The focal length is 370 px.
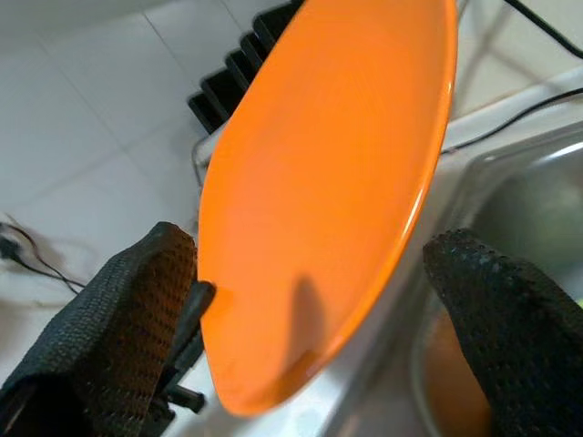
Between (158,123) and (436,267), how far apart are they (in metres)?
0.874

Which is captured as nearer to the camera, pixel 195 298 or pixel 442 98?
pixel 442 98

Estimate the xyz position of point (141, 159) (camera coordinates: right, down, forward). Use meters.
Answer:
(-0.340, -0.121, 0.827)

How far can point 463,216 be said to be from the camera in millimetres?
365

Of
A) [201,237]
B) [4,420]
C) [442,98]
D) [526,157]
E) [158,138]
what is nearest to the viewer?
[4,420]

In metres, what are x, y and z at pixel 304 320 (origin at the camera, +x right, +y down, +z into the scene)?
(0.006, 0.041, 0.138)

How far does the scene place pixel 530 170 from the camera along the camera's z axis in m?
0.366

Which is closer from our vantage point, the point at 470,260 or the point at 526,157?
the point at 470,260

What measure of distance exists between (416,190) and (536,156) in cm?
34.5

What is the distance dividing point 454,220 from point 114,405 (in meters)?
0.367

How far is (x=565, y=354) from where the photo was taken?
0.057 metres

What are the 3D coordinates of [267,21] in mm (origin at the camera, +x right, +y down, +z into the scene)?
(-41, -343, 647)

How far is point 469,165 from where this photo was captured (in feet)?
1.436

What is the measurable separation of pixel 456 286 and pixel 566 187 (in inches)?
14.32

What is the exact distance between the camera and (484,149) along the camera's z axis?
450 mm

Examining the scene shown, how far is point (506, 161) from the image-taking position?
39.3cm

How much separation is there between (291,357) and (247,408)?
0.026 m

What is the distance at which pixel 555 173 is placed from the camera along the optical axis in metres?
0.358

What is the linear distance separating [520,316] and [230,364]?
144mm

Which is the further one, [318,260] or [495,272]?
[318,260]

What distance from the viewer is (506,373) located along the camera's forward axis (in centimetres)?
6.7

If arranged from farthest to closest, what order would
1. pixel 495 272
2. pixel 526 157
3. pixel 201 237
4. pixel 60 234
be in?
1. pixel 60 234
2. pixel 526 157
3. pixel 201 237
4. pixel 495 272

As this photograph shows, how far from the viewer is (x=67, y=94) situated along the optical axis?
2.491 feet
